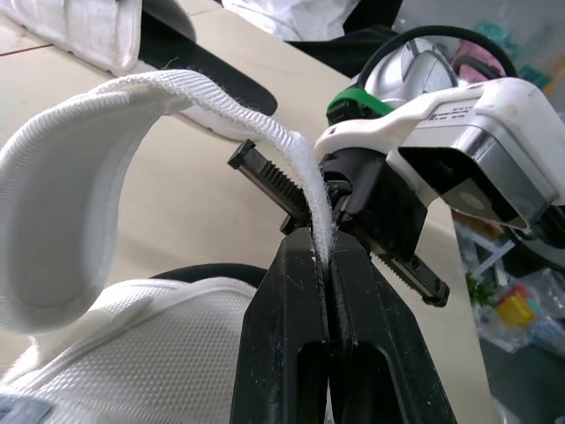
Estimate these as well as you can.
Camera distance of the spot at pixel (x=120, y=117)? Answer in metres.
0.081 metres.
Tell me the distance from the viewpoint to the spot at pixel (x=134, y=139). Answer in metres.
0.097 metres.
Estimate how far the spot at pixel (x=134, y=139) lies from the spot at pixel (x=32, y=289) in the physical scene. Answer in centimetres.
4.8 centimetres.
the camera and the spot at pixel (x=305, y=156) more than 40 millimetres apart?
Yes.
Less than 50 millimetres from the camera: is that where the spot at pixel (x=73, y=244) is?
No.
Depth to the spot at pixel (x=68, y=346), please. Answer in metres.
0.099 metres.
